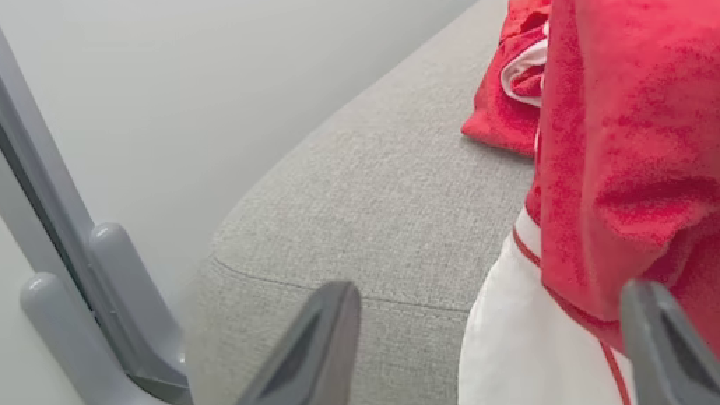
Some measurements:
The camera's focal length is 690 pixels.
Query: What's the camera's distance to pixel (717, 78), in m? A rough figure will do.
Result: 0.12 m.
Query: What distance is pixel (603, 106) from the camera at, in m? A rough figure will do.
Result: 0.13 m.
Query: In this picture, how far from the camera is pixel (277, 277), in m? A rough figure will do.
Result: 0.39 m.
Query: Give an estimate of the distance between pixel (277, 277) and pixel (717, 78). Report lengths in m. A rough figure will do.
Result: 0.30 m.
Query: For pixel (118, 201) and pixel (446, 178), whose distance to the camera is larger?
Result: Pixel (118, 201).
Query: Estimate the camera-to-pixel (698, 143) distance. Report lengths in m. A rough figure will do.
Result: 0.12 m.
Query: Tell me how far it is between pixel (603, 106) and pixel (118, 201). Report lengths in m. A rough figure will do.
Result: 0.64 m.
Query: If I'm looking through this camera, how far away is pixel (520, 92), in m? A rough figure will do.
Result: 0.37 m.
